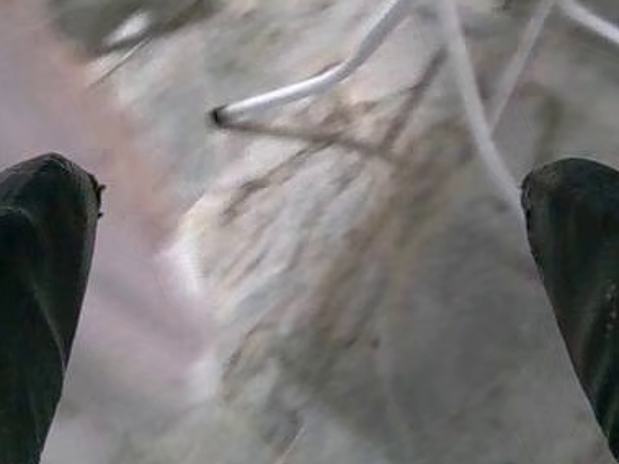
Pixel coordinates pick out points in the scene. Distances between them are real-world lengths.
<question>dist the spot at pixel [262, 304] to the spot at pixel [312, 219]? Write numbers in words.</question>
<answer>Six inches</answer>
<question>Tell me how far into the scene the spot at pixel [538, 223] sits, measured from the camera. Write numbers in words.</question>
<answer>Four inches</answer>
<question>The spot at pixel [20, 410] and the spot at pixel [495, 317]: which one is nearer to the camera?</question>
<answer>The spot at pixel [20, 410]</answer>
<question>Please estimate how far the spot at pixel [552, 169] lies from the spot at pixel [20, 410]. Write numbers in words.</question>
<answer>Three inches</answer>
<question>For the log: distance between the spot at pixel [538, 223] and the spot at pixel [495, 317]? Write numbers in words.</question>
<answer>Thirty-three inches</answer>
